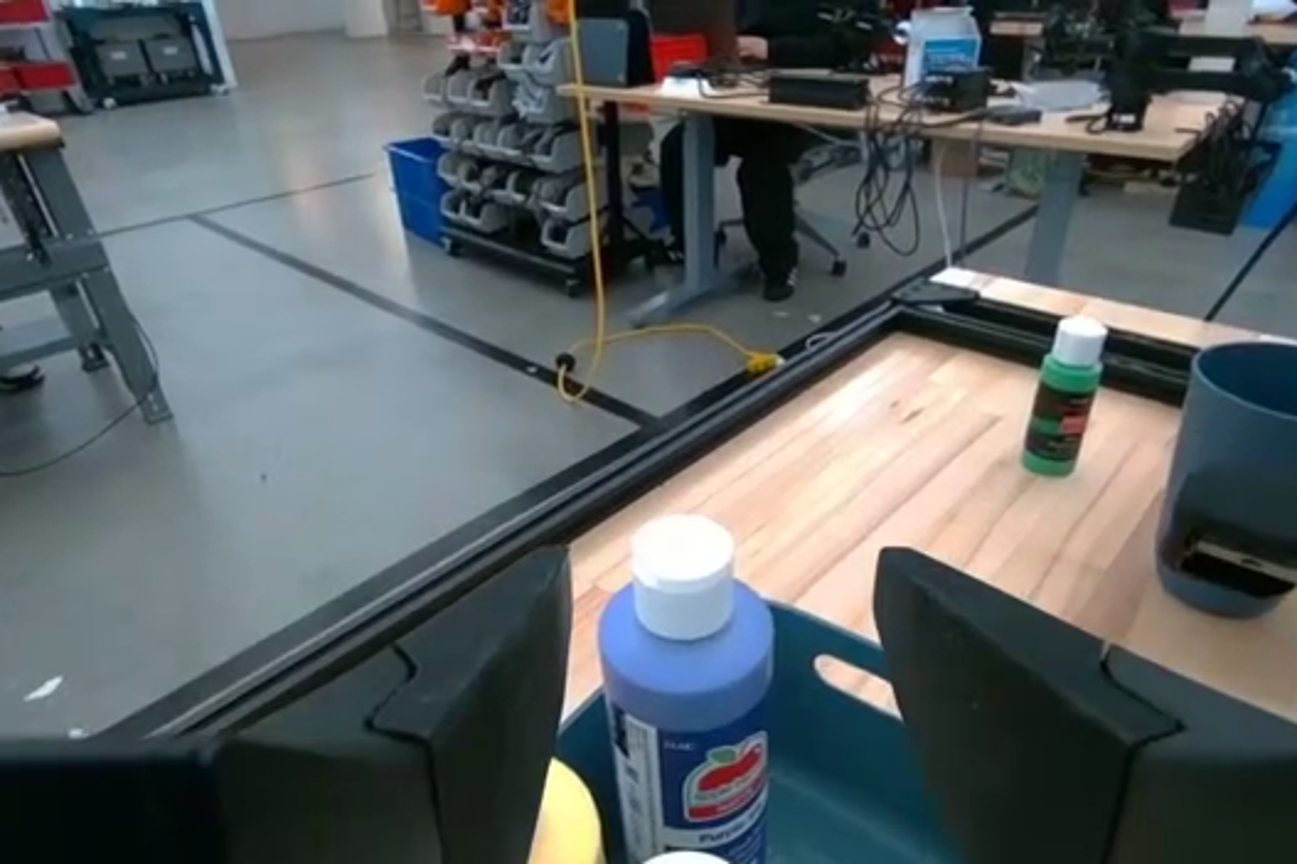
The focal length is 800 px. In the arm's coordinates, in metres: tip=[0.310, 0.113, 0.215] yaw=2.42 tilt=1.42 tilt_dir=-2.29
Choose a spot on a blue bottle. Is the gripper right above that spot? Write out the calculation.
Blue bottle: at (687, 702)
Where the gripper would land: below the image
Error right in the image ~ -0.002 m
Error up in the image ~ 0.063 m
Image right, in the arm's axes = (cos(yaw), sin(yaw)) = (cos(2.42), sin(2.42)) = (-0.751, 0.661)
Image up, in the arm's axes = (-sin(yaw), cos(yaw)) = (-0.661, -0.751)
Move = error right * image right + error up * image up = -0.002 * (-0.751, 0.661) + 0.063 * (-0.661, -0.751) = (-0.040, -0.049) m
Target = tip + move = (0.310, 0.113) + (-0.040, -0.049) = (0.270, 0.064) m
Distance to move = sqrt((-0.040)**2 + (-0.049)**2) = 0.063 m
Lined up (within 0.02 m)? 0.063 >= 0.02, so no
